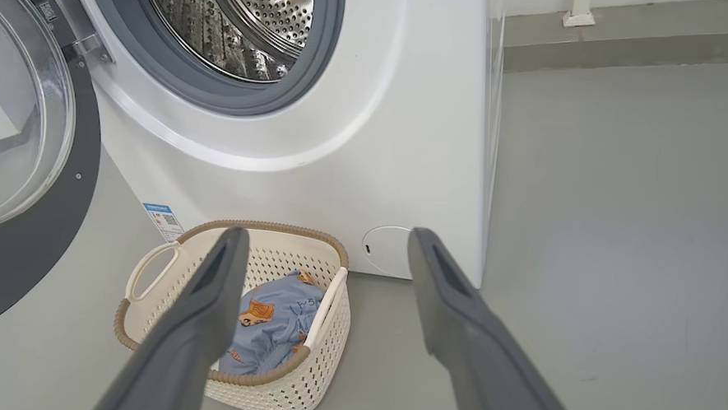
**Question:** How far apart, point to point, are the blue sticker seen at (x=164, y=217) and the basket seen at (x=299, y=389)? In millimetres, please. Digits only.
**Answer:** 441

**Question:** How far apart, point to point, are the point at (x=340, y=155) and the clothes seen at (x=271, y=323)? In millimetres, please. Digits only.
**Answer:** 216

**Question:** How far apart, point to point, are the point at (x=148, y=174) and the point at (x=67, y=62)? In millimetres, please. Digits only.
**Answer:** 221

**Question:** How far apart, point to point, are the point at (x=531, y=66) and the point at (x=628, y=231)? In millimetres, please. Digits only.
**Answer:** 592

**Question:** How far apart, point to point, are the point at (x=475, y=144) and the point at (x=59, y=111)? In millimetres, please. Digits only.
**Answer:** 498

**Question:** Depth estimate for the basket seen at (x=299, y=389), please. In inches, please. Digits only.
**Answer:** 17.2

